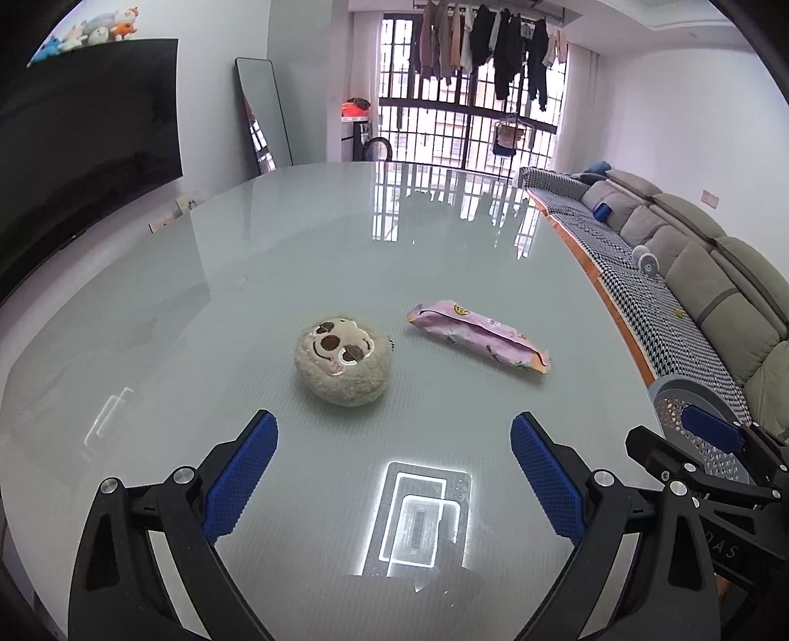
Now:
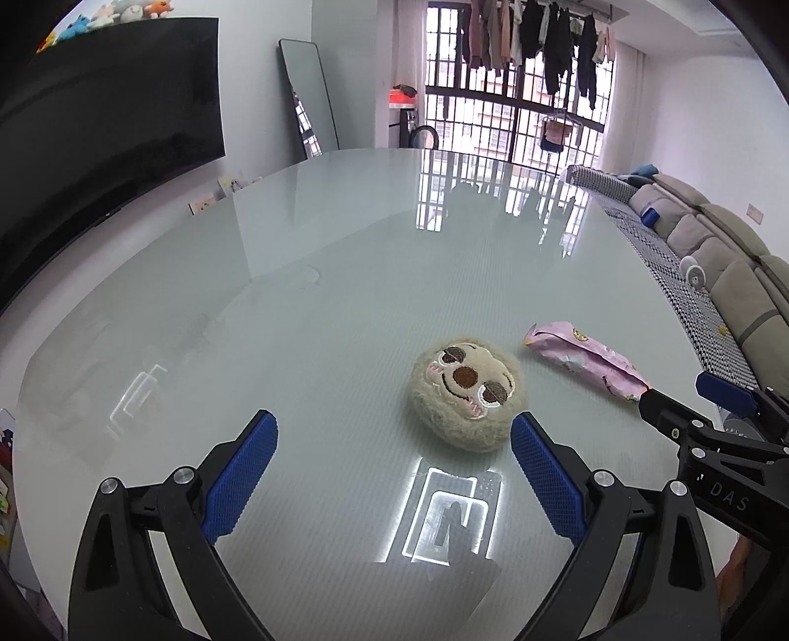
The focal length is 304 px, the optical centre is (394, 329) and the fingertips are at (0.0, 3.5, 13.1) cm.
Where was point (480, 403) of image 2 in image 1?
[339, 362]
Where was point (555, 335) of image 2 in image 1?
[436, 311]
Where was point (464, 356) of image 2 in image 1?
[332, 327]
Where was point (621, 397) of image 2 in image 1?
[508, 364]
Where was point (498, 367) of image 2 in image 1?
[359, 334]
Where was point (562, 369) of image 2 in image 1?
[447, 342]
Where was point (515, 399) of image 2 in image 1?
[371, 358]
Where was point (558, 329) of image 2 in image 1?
[440, 306]
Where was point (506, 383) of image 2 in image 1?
[364, 346]
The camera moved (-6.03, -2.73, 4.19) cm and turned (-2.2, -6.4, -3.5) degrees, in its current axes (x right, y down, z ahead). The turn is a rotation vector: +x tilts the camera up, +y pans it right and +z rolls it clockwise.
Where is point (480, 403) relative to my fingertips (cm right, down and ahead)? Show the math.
In image 1: (339, 362)
Lens distortion: small
Corrected for the turn = (339, 362) rotated by (2.2, 6.4, 3.5) degrees = (372, 348)
Parallax in x = 372 - 480 = -108 px
Pixels from centre = 372 - 394 = -22 px
Depth = (focal length × move right - pixels from centre × move ahead) / parallax = (304 × (-6.03) - (-22) × 4.19) / (-108) = (-1833.12 - (-92.18)) / (-108) = -1740.94 / (-108) = 16.1 cm
Right of the camera ≈ 4.7 cm
Down from the camera ≈ 4.1 cm
Offset = (right, down, depth) - fingertips = (4.7, 4.1, 16.1) - (0.0, 3.5, 13.1) = (4.7, 0.6, 3.0) cm
Between the fingers? no
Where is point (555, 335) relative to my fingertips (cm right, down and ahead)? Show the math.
In image 1: (436, 311)
Lens distortion: too large to triangulate
Estimated depth ≈ 21.5 cm
Right of the camera ≈ 12.7 cm
Down from the camera ≈ 0.4 cm
Offset = (right, down, depth) - fingertips = (12.7, 0.4, 21.5) - (0.0, 3.5, 13.1) = (12.7, -3.1, 8.4) cm
Between the fingers? no
